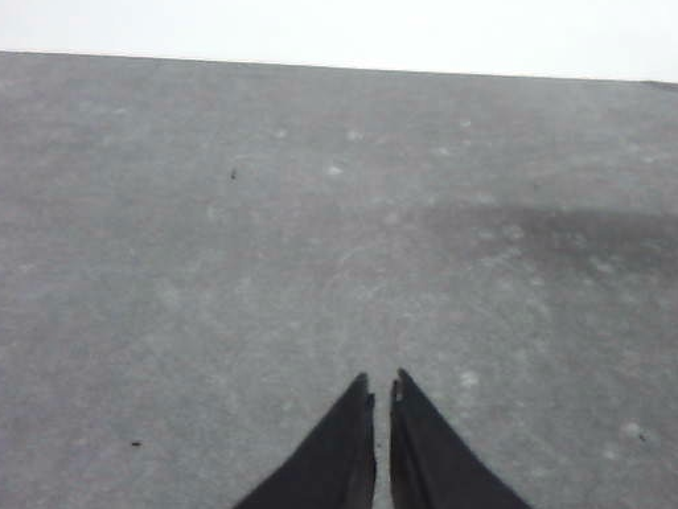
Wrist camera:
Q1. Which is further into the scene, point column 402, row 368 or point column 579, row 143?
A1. Point column 579, row 143 is further away.

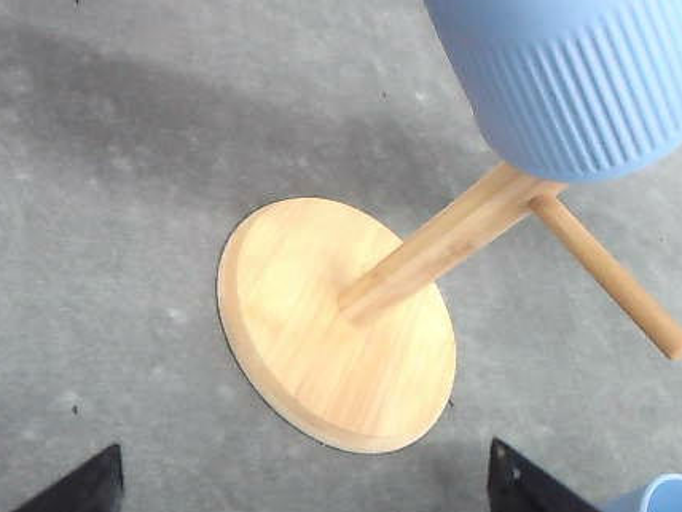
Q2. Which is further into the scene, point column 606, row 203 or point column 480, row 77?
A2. Point column 606, row 203 is further away.

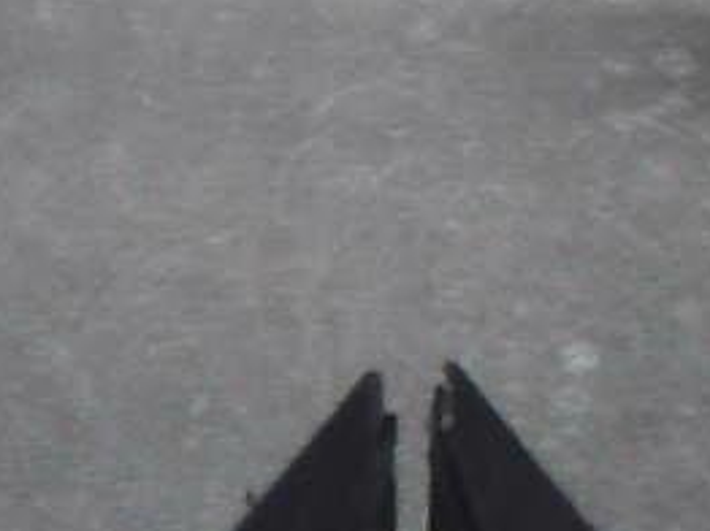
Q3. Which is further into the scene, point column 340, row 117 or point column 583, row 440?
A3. Point column 340, row 117 is further away.

